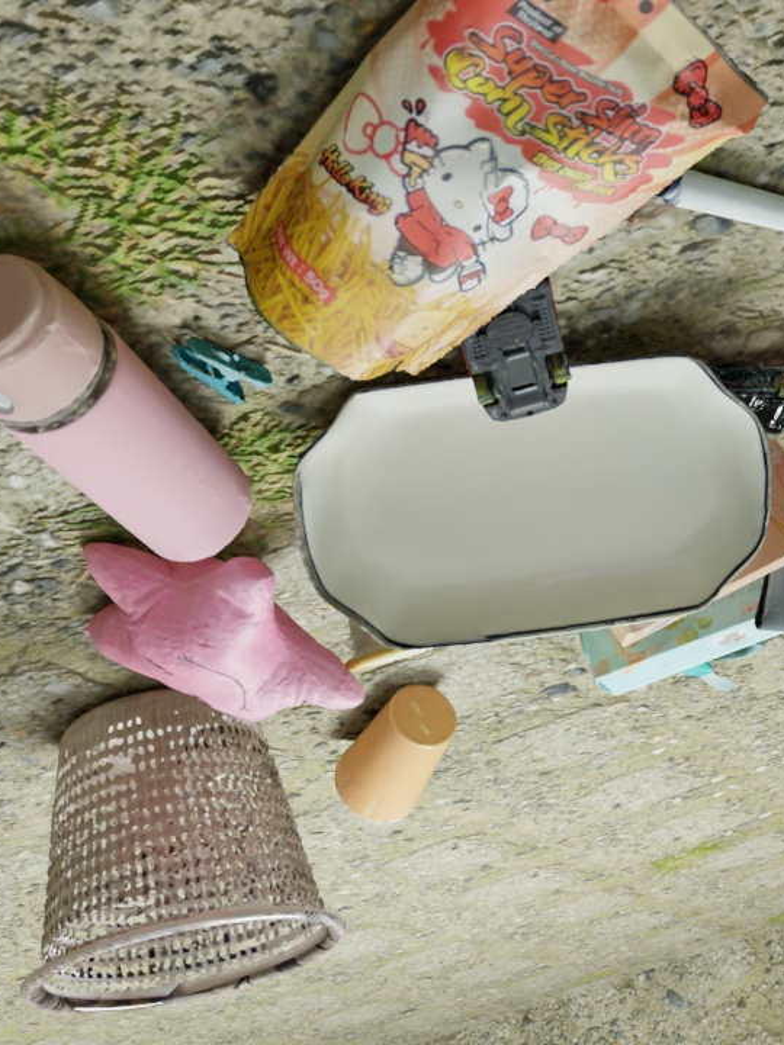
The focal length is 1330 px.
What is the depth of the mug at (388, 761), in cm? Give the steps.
Opposite edges: (438, 689), (355, 813)
Actual size: about 12.5 cm
Size in the image = sqrt((438 - 355)^2 + (813 - 689)^2) = 149 px
Depth = focal length * actual size / size in the image = 1330 * 12.5 / 149 = 111.6 cm
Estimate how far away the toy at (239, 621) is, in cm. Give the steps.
Opposite edges: (91, 639), (346, 665)
Actual size: about 16.1 cm
Size in the image = sqrt((346 - 91)^2 + (665 - 639)^2) = 256 px
Depth = focal length * actual size / size in the image = 1330 * 16.1 / 256 = 83.6 cm
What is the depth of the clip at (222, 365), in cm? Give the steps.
Opposite edges: (174, 343), (270, 386)
Actual size: about 5.2 cm
Size in the image = sqrt((270 - 174)^2 + (386 - 343)^2) = 105 px
Depth = focal length * actual size / size in the image = 1330 * 5.2 / 105 = 65.9 cm
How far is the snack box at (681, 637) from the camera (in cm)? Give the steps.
Opposite edges: (586, 664), (759, 612)
Actual size: about 13.4 cm
Size in the image = sqrt((759 - 586)^2 + (664 - 612)^2) = 181 px
Depth = focal length * actual size / size in the image = 1330 * 13.4 / 181 = 98.5 cm
